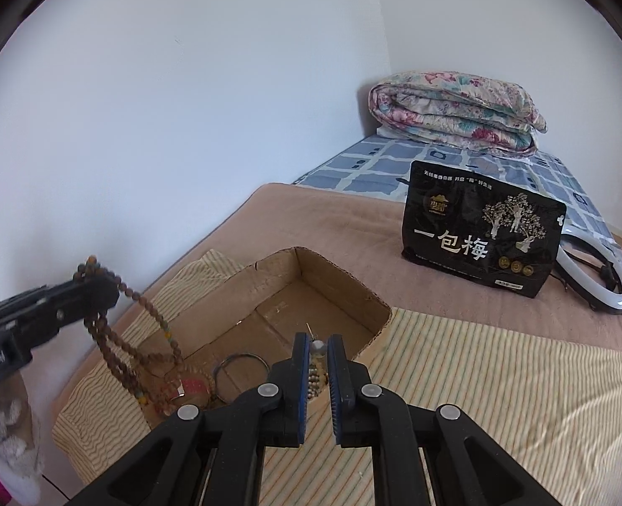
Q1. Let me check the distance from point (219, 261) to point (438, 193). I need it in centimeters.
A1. 36.7 centimeters

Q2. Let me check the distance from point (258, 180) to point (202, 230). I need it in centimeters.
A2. 20.0 centimeters

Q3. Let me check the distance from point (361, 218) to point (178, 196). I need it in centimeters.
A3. 36.1 centimeters

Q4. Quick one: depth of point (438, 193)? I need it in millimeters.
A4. 314 millimeters

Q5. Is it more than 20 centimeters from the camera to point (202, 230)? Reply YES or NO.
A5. YES

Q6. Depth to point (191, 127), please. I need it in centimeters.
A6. 42.8 centimeters

